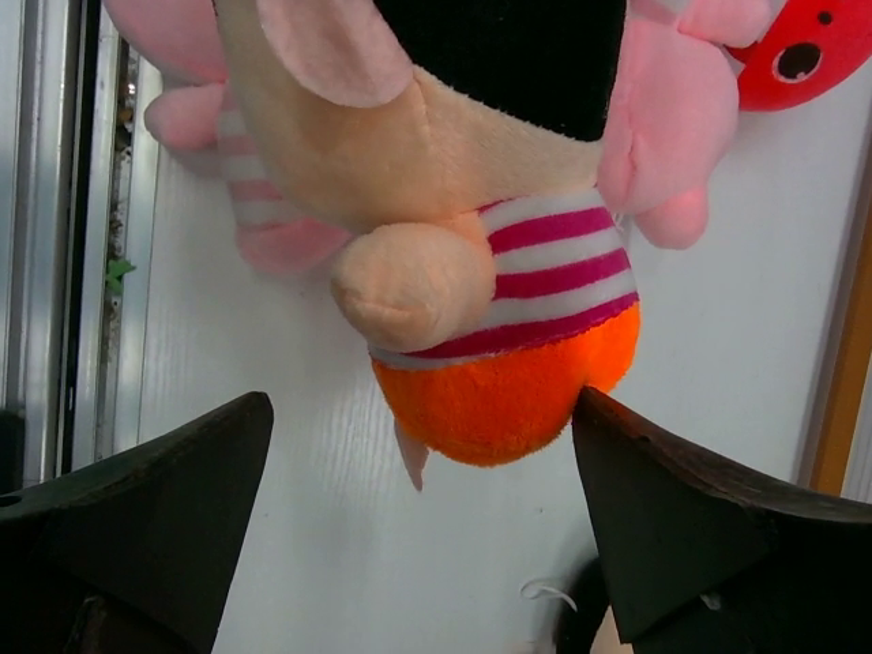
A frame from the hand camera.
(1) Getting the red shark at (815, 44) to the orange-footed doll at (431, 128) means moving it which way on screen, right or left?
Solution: left
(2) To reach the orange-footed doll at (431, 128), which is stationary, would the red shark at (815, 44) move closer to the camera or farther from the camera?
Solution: closer
